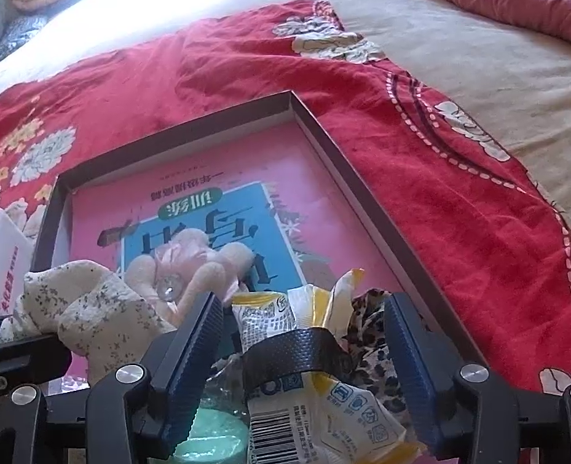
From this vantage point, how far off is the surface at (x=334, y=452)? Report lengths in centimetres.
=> 11.8 cm
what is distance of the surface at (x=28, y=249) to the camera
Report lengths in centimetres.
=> 22.6 cm
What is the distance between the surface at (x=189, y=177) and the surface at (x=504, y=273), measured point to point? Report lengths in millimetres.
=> 239 mm
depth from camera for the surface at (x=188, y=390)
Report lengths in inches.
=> 3.5 in
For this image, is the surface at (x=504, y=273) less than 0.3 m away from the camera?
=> yep
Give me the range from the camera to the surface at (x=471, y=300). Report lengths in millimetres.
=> 182 mm
